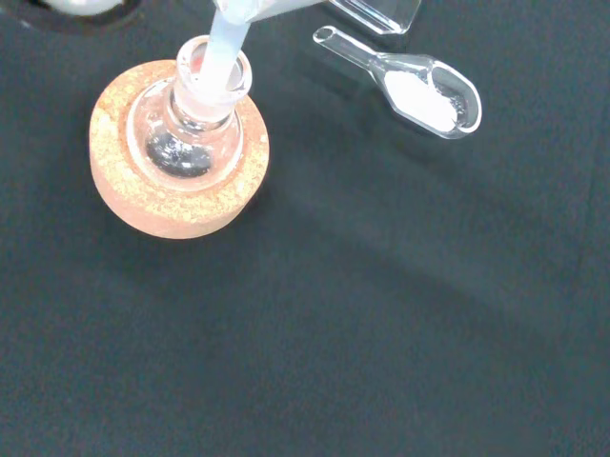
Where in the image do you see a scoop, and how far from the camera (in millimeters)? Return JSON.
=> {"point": [426, 89], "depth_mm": 337}
